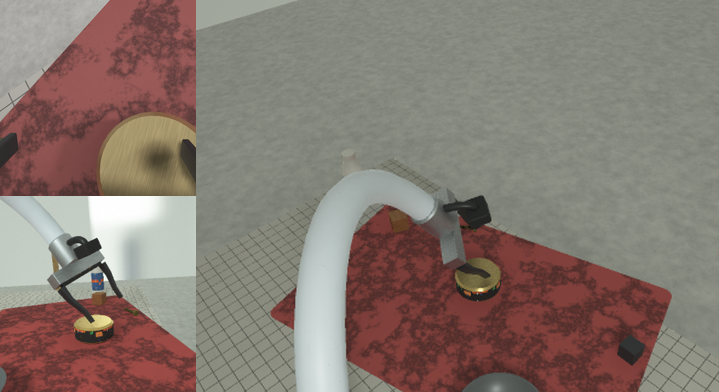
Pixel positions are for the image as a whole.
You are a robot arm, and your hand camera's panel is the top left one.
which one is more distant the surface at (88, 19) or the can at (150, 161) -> The surface at (88, 19)
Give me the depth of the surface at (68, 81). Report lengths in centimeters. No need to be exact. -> 21 cm
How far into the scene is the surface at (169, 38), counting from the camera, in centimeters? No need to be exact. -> 19 cm
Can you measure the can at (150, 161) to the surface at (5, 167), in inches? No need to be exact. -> 6 in
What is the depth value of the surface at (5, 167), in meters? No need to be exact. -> 0.20 m
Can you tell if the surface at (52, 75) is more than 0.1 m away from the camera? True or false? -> True
